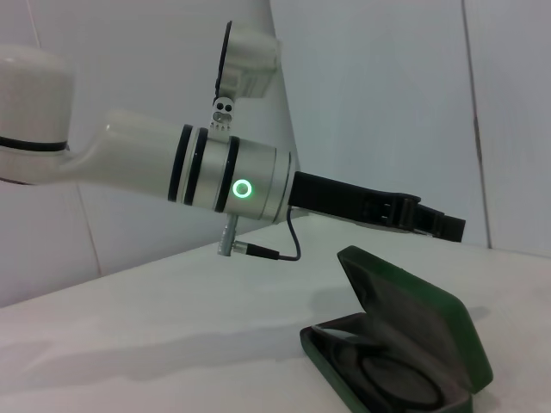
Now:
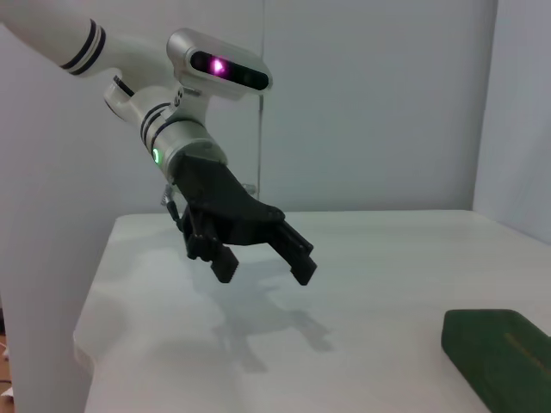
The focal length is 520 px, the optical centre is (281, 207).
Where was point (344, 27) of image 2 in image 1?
[138, 75]
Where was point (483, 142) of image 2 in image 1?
[303, 151]
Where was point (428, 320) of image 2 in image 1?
[285, 333]
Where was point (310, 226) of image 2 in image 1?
[161, 277]
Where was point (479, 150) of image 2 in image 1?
[302, 158]
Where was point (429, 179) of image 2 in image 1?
hidden
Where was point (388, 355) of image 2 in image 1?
[252, 382]
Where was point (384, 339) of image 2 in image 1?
[246, 367]
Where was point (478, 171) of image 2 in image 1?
hidden
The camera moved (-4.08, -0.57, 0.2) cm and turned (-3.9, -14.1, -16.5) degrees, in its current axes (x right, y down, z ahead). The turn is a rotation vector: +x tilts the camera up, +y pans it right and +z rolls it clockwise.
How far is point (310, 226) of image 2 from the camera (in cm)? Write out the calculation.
Match in image 1: (161, 277)
Lens distortion: small
Without the rotation = (161, 277) rotated by (3.9, 14.1, 16.5) degrees = (280, 222)
Disparity in x = 280 - 310 = -30 px
Pixels from centre = 280 - 281 = -1 px
Depth = (focal length * move right - pixels from centre * move ahead) / disparity = (520 * (-4.08) - (-1) * 0.2) / (-30) = (-2121.6 - (-0.2)) / (-30) = -2121.4 / (-30) = 70.7 cm
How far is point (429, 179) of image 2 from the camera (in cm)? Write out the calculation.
Match in image 1: hidden, so can't triangulate
Estimated depth ≈ 86.2 cm
